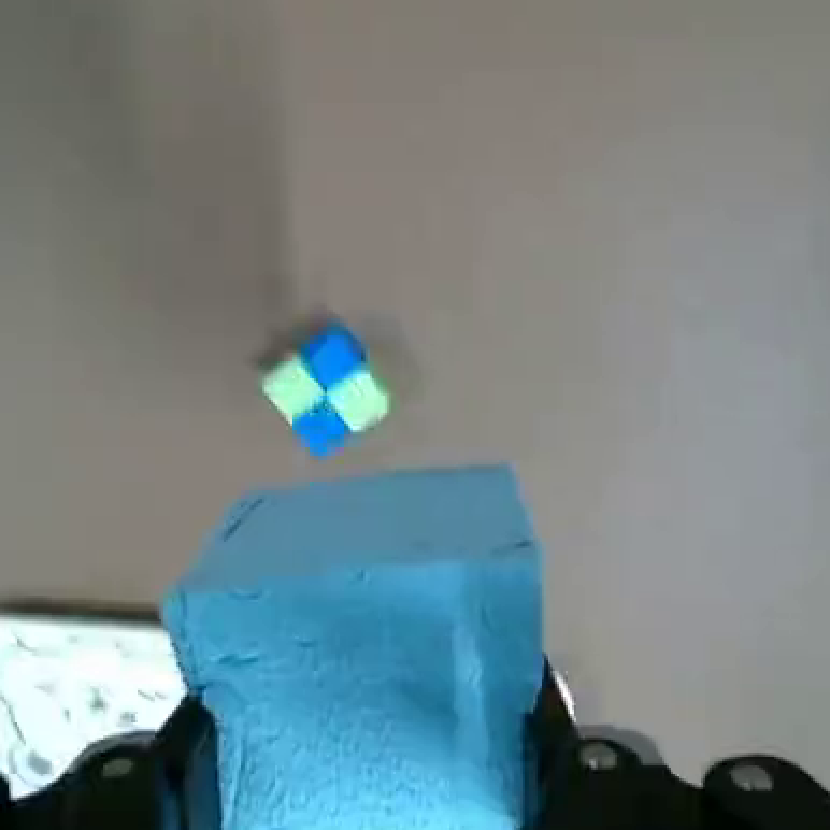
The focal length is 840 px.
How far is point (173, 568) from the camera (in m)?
0.386
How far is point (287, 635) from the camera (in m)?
0.124
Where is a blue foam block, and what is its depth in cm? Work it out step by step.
Pixel: (351, 620)
Edge pixels: (198, 694), (539, 677)
Size in the image = √((539 - 198)² + (694 - 677)²) = 341 px
Real size ≈ 5.2 cm
Depth = focal length × real size / size in the image = 840 × 5.2 / 341 = 12.8 cm
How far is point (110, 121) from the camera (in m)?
0.335
